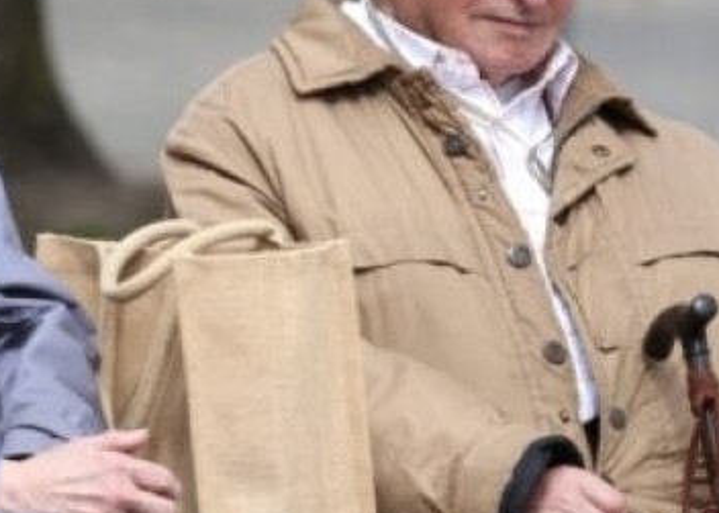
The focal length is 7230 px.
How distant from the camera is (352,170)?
9.66 metres

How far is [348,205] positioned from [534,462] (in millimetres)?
637

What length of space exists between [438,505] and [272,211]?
66 centimetres

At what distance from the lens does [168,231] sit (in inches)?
367

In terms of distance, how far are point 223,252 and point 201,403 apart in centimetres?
35

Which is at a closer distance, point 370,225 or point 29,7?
point 370,225

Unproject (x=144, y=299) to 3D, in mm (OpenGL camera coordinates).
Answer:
(-275, -55, -9217)

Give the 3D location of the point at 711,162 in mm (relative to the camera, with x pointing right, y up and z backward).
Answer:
(495, 132, -10155)

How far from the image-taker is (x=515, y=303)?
956 cm

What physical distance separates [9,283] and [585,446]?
826 millimetres

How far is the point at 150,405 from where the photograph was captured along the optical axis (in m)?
9.22

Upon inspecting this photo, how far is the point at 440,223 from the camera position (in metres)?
9.60

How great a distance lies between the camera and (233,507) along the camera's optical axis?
8884mm

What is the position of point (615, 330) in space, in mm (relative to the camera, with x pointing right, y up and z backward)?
(342, -98, -9654)

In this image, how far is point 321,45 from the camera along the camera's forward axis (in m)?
9.88

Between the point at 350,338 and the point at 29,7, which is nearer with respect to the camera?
the point at 350,338

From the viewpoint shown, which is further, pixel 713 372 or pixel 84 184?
pixel 84 184

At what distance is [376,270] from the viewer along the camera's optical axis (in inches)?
374

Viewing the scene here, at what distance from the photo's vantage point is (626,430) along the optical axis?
960 cm

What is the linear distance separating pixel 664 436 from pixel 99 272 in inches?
31.0

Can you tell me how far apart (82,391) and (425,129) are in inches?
32.9
